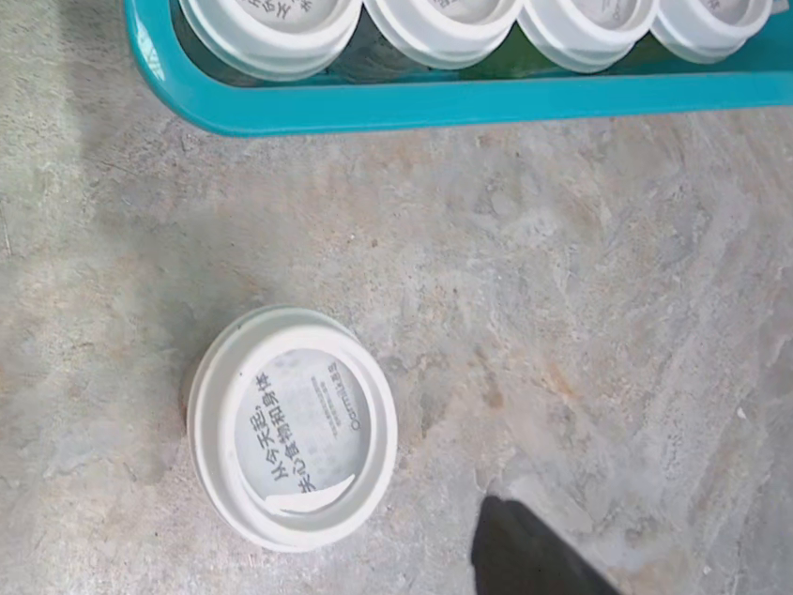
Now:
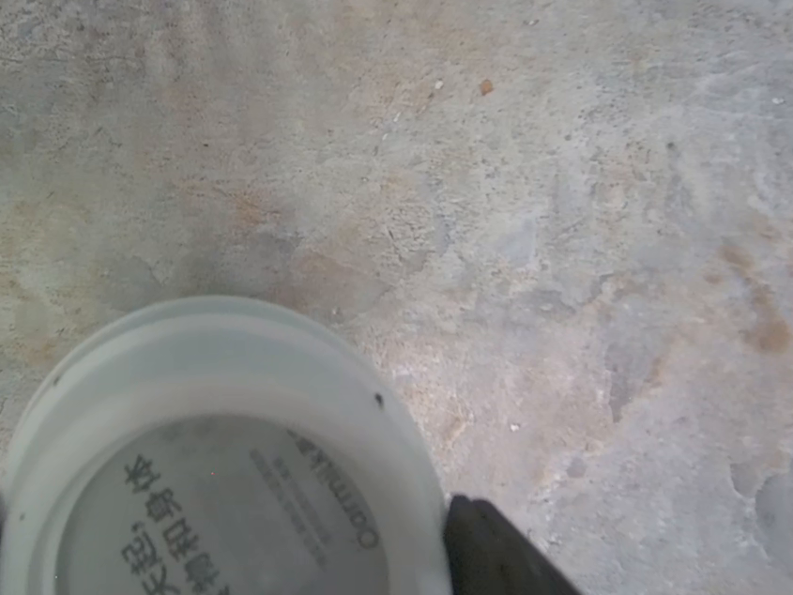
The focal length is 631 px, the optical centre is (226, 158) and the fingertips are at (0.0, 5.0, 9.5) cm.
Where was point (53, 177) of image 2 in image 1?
[144, 246]
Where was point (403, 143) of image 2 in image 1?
[332, 264]
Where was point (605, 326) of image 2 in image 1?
[421, 382]
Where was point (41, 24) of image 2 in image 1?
[152, 157]
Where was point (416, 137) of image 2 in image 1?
[339, 262]
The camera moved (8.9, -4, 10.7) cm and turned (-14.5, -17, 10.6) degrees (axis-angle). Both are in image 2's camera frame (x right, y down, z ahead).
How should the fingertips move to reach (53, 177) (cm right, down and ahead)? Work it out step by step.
Same point in image 1: (144, 246)
Lens distortion: small
Corrected for the turn = (144, 246) rotated by (14.5, 17, -10.6) degrees = (335, 81)
Disparity in x = 335 - 53 = 282 px
Pixels from centre = 335 - 226 = 109 px
Depth = (focal length * move right - pixels from centre * move ahead) / disparity = (631 * 8.9 - 109 * 10.7) / 282 = (5615.9 - 1166.3) / 282 = 4449.6 / 282 = 15.8 cm
Right of the camera = (x - centre x) * depth / focal length = (53 - 226) * 15.8 / 631 = -4.3 cm
Down from the camera = (y - centre y) * depth / focal length = (177 - 158) * 15.8 / 631 = 0.5 cm
From the fingertips = (right, down, depth) - fingertips = (-4.3, 0.5, 15.8) - (0.0, 5.0, 9.5) = (-4.3, -4.5, 6.3) cm
If I closed now, would that point be between the fingertips? no
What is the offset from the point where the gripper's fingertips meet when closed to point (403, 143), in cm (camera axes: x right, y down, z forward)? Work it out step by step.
Same point in image 1: (332, 264)
Lens distortion: small
Corrected for the turn = (332, 264) rotated by (14.5, 17, -10.6) degrees = (544, 63)
Disparity in x = 544 - 403 = 141 px
Pixels from centre = 544 - 226 = 318 px
Depth = (focal length * move right - pixels from centre * move ahead) / disparity = (631 * 8.9 - 318 * 10.7) / 141 = (5615.9 - 3402.6) / 141 = 2213.3 / 141 = 15.7 cm
Right of the camera = (x - centre x) * depth / focal length = (403 - 226) * 15.7 / 631 = 4.4 cm
Down from the camera = (y - centre y) * depth / focal length = (143 - 158) * 15.7 / 631 = -0.4 cm
From the fingertips = (right, down, depth) - fingertips = (4.4, -0.4, 15.7) - (0.0, 5.0, 9.5) = (4.4, -5.4, 6.2) cm
If I closed now, would that point be between the fingertips? no
